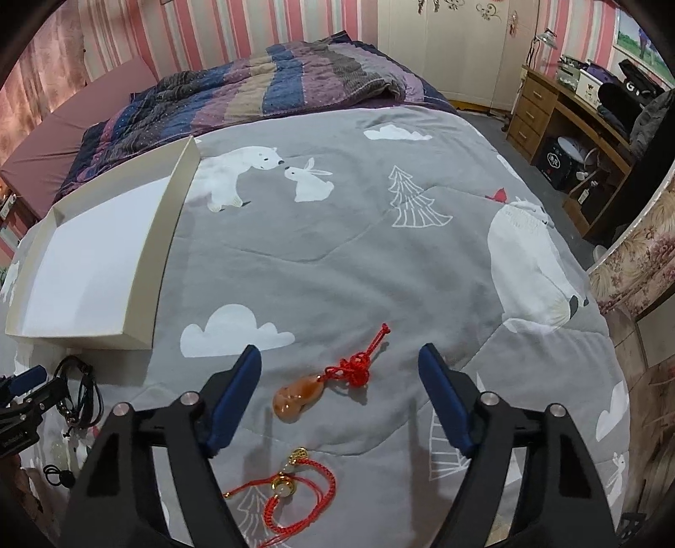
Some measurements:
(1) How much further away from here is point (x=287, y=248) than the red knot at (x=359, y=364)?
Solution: 5.2 cm
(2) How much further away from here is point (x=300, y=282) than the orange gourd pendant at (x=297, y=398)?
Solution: 3.8 cm
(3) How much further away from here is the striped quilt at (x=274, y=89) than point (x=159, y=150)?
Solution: 64.9 cm
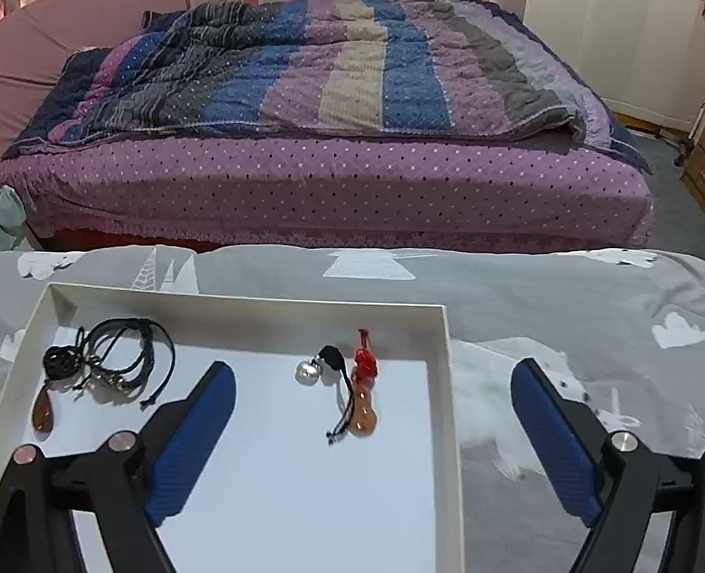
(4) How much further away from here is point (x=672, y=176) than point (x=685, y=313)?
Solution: 135.0 cm
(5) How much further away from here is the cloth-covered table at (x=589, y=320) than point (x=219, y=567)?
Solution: 9.2 cm
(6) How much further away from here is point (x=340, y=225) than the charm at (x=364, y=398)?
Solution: 71.2 cm
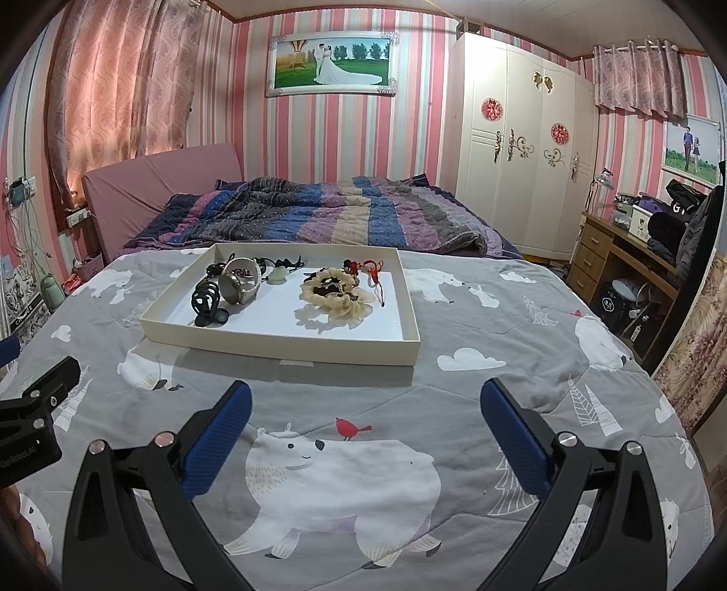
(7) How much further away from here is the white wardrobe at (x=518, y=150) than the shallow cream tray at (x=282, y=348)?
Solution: 171.7 cm
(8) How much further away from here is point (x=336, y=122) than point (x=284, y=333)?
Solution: 213.3 cm
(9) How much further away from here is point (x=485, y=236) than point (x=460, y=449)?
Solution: 102.7 cm
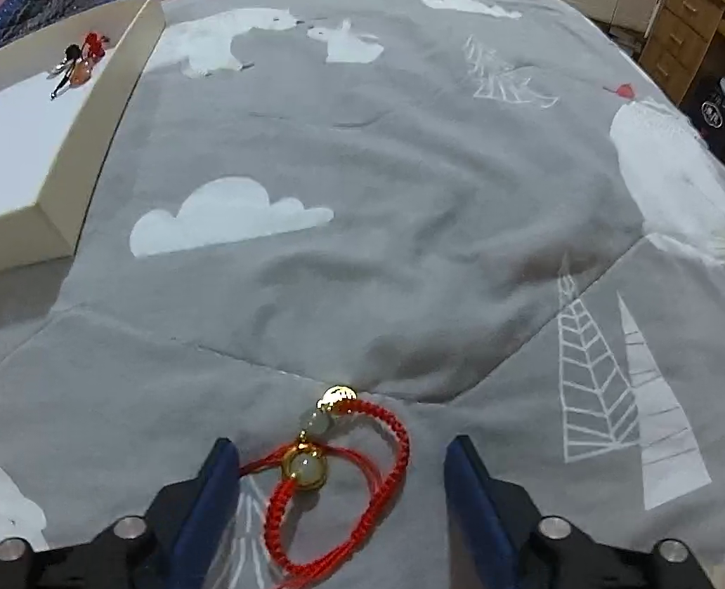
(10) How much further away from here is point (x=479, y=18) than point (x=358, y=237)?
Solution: 10.8 cm
